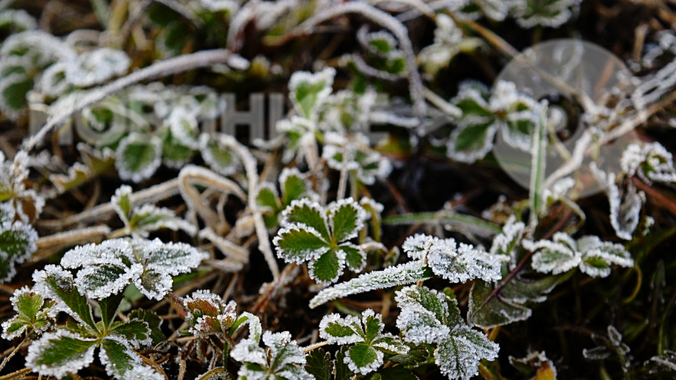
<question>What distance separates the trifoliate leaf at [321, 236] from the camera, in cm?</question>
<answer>18.0 cm</answer>
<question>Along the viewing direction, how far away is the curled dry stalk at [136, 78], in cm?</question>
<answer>22.8 cm</answer>
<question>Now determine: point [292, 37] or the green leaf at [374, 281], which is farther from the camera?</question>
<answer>point [292, 37]</answer>
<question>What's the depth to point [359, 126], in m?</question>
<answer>0.237 m</answer>
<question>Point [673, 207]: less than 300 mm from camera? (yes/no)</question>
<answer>yes</answer>
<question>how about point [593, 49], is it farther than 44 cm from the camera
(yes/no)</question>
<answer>no</answer>
